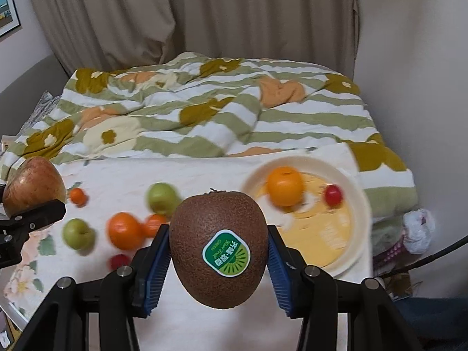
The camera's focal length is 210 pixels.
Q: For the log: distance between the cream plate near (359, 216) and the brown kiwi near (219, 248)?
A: ~0.264m
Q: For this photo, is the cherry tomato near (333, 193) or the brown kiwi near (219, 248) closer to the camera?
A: the brown kiwi
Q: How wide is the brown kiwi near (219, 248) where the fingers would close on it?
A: ~0.047m
